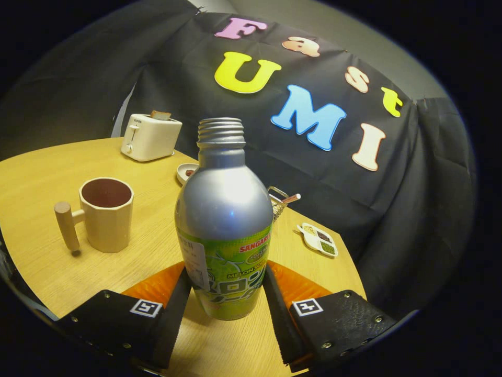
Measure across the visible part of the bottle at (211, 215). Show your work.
True size ≈ 5.4 cm
Edge pixels: (175, 210), (271, 225)
Size in pixels = √((271 - 175)² + (225 - 210)²) = 97 px
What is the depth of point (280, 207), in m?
0.44
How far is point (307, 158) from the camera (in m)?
0.71
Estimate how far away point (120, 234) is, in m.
0.21
